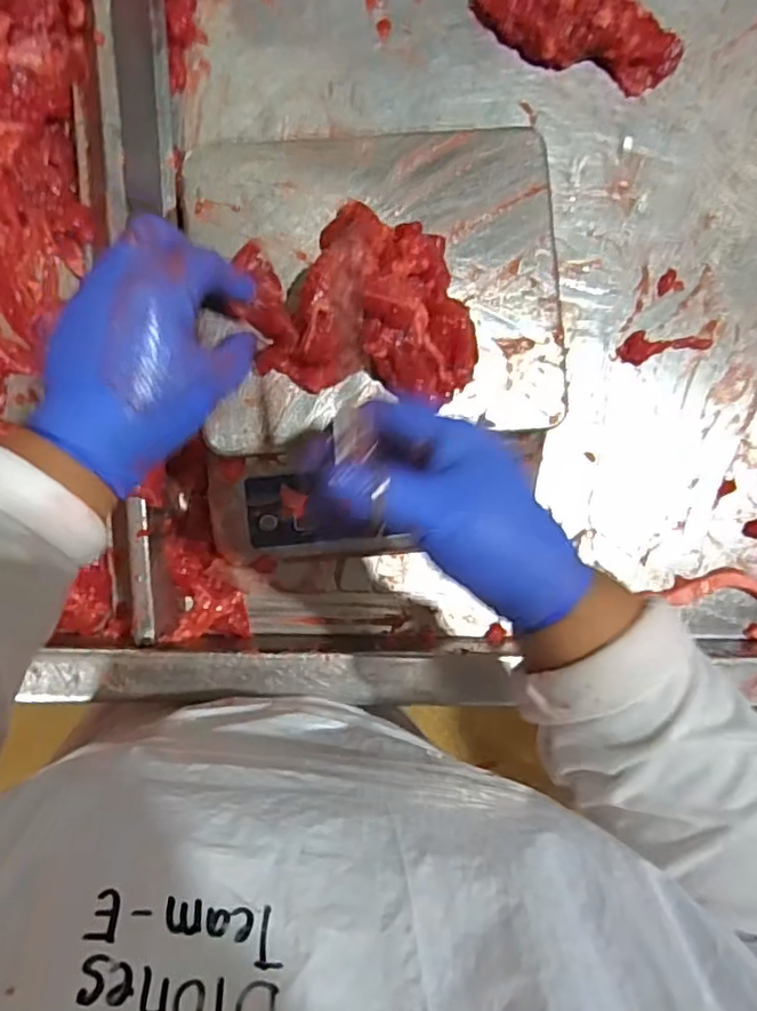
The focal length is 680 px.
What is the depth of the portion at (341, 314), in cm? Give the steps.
Endpoints: (234, 314), (470, 315)
Real span ≈ 13.6 cm
Span in pixels = √((470 - 234)² + (315 - 314)²) = 236 px
Depth = focal length · real span / span in pixels = 680 · 13.6 / 236 = 39.2 cm
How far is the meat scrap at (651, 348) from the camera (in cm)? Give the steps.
Endpoints: (616, 359), (710, 337)
Real span ≈ 7.6 cm
Span in pixels = √((710 - 616)² + (359 - 337)²) = 97 px
Depth = focal length · real span / span in pixels = 680 · 7.6 / 97 = 53.3 cm
